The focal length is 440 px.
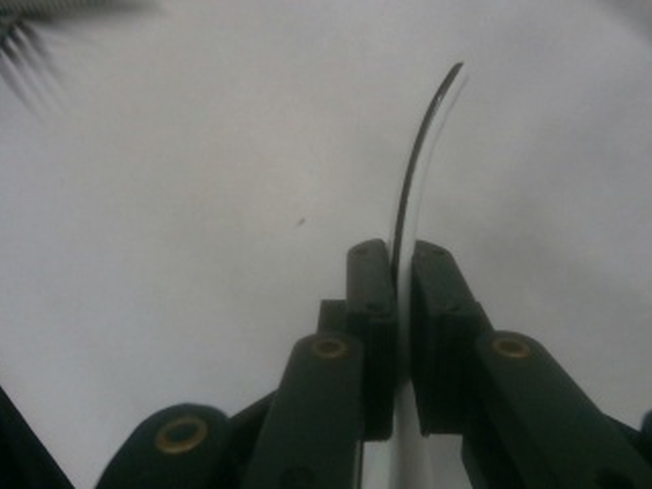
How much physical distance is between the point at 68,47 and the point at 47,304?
103 millimetres

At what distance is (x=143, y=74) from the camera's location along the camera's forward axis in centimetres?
17.5

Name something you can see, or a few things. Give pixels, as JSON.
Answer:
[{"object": "clear spoon", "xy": [420, 153]}]

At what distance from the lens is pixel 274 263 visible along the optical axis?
0.152 m

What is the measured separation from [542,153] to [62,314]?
6.99 inches

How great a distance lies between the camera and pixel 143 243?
0.165 metres

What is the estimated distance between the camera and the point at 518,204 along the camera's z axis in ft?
0.440

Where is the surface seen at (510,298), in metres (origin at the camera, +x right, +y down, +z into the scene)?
(0.056, 0.016, 0.131)

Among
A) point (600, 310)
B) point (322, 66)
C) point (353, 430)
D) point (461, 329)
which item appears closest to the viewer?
point (353, 430)

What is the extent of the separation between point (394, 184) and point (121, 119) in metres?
0.109

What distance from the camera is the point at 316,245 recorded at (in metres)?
0.149

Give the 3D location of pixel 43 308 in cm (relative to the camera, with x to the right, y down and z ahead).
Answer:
(-10.5, 2.4, 17.2)

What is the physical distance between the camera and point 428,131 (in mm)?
144

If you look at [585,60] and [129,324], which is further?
[129,324]

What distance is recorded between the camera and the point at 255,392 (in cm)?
14.7

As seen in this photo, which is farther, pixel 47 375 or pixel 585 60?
pixel 47 375

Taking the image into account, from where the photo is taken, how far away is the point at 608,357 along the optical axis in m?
0.122

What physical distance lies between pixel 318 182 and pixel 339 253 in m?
0.026
